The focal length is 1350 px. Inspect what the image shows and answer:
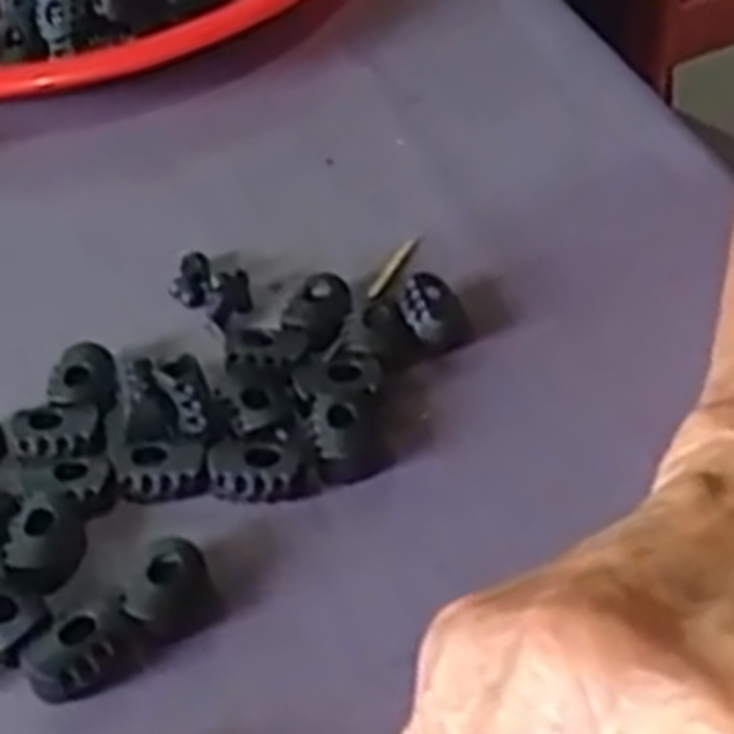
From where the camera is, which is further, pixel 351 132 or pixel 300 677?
pixel 351 132

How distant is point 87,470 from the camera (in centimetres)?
30.6

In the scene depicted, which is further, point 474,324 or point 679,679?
point 474,324

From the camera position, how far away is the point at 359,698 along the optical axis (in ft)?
0.89

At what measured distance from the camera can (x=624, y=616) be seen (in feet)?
0.58

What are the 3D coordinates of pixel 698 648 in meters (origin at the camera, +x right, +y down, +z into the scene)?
(0.041, 0.035, 0.171)

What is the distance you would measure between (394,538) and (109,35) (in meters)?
0.21

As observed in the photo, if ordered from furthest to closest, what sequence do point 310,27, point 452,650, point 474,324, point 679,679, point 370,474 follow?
1. point 310,27
2. point 474,324
3. point 370,474
4. point 452,650
5. point 679,679

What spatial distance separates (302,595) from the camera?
0.958 ft

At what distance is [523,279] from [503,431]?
0.194 feet

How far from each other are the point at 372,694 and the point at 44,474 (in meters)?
0.09

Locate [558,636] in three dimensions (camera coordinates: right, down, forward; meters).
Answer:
(0.024, 0.034, 0.174)

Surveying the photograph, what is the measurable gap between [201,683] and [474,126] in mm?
223

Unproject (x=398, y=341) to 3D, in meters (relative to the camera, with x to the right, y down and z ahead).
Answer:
(0.008, -0.006, 0.338)

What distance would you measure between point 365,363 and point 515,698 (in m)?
0.17

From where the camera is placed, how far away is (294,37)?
1.507 ft

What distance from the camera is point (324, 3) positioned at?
0.47m

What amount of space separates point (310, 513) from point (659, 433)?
0.280 ft

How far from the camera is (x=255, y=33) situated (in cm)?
44.0

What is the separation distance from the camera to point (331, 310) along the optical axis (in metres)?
0.35

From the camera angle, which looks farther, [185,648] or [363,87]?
[363,87]

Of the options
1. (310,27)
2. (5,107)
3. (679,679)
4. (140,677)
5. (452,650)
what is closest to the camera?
(679,679)

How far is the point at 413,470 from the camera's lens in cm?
31.6
